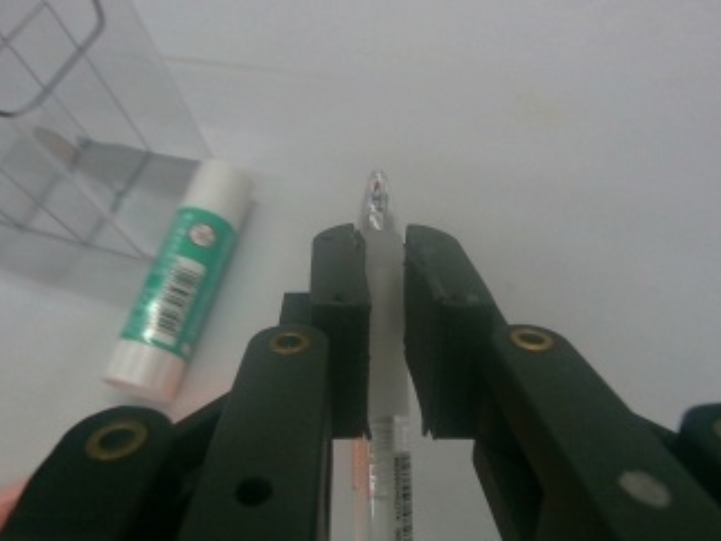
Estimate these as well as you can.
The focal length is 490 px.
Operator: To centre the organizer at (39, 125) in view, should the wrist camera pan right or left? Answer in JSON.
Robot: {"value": "left"}
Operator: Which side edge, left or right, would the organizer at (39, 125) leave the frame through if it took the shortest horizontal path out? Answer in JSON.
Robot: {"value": "left"}
